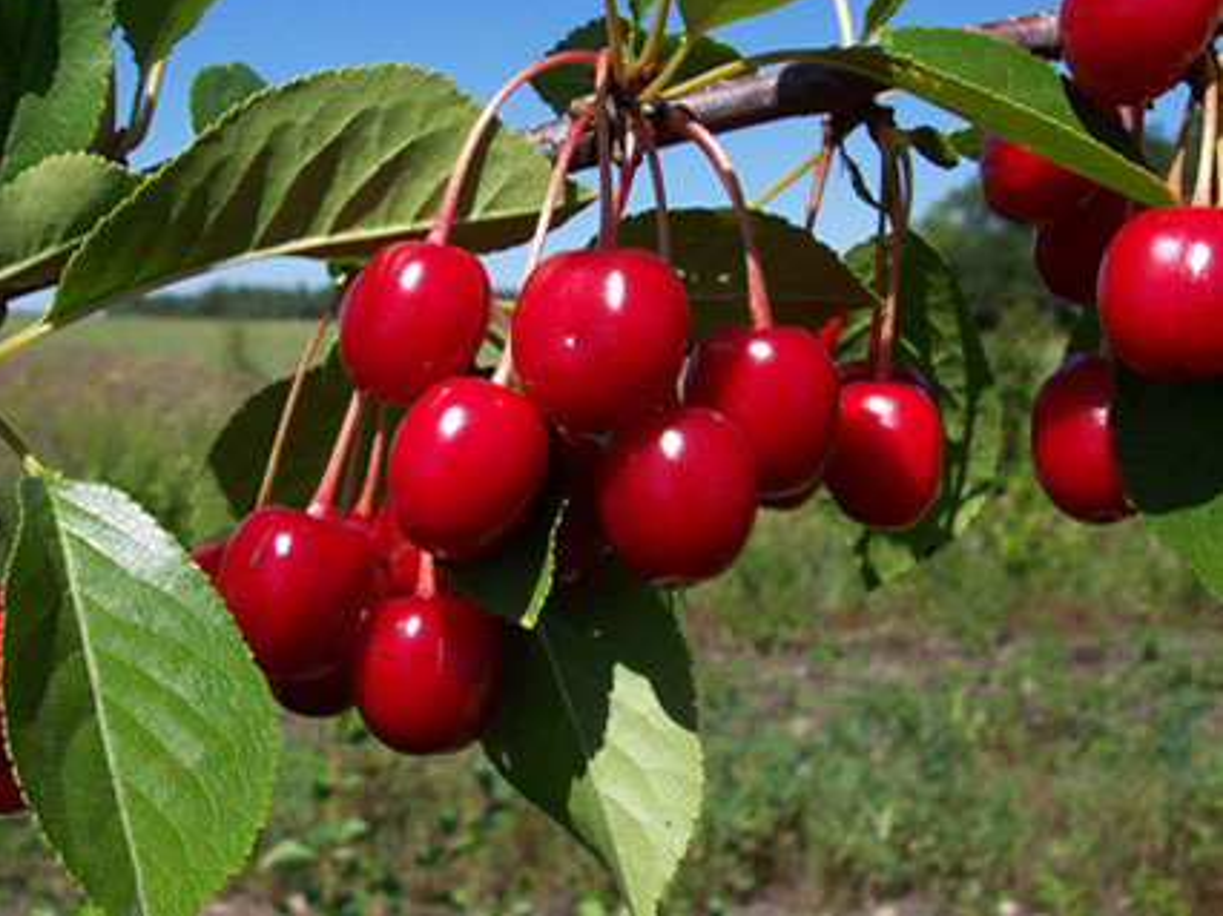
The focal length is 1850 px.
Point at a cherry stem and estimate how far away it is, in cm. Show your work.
Position in the image: (544, 231)
Edges: (498, 383), (581, 113)
Size in the image = √((581 - 498)² + (383 - 113)²) = 282 px
Physical size ≈ 3.0 cm
Distance from the camera = focal length · physical size / size in the image = 1850 · 3.0 / 282 = 19.7 cm
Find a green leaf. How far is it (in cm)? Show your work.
Position in the image: (311, 188)
Edges: (70, 262), (523, 142)
Size in the image = √((523 - 70)² + (262 - 142)²) = 469 px
Physical size ≈ 5.1 cm
Distance from the camera = focal length · physical size / size in the image = 1850 · 5.1 / 469 = 20.1 cm
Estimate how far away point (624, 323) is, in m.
0.184
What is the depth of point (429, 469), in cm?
18.4
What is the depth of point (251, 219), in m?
0.200
